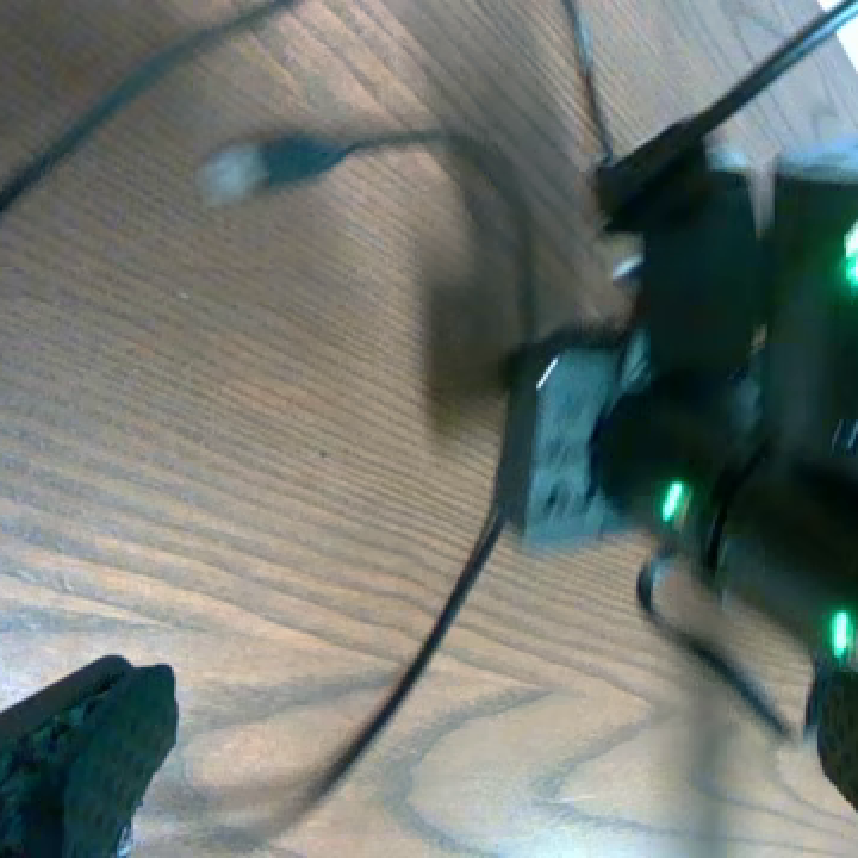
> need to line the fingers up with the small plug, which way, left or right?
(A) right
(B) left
B
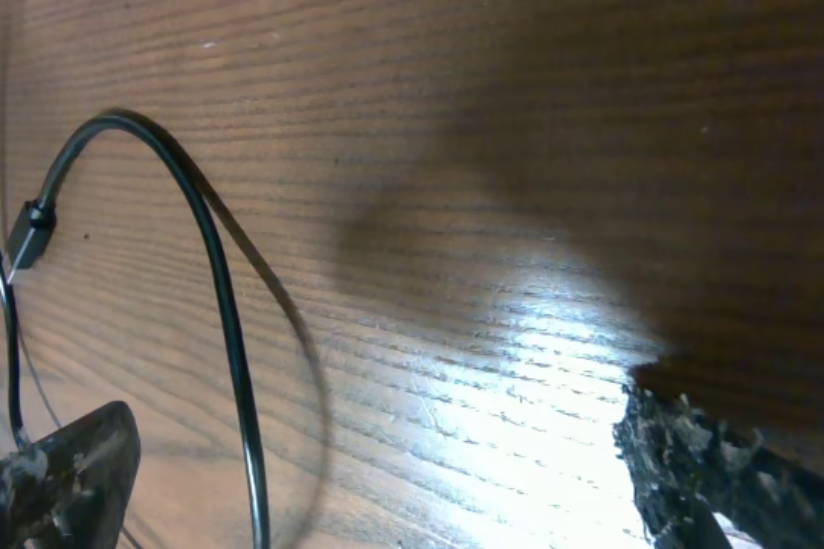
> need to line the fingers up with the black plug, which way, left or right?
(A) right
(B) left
B
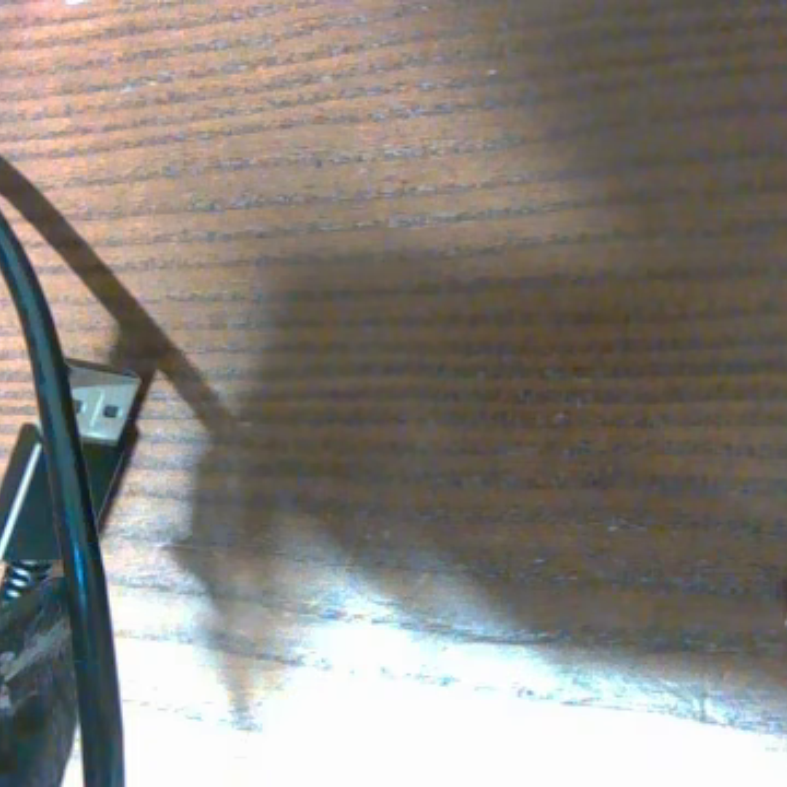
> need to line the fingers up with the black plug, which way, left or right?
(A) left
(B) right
A
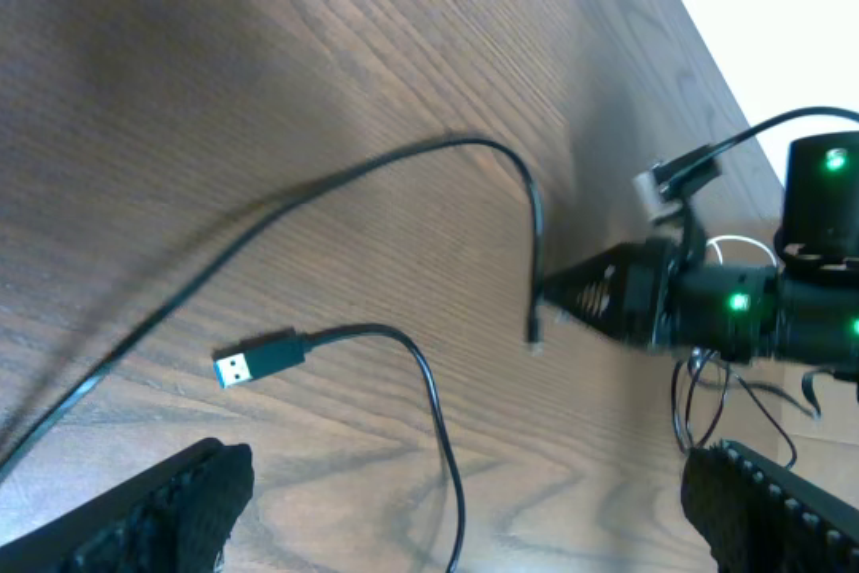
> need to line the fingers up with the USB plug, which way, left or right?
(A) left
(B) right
A
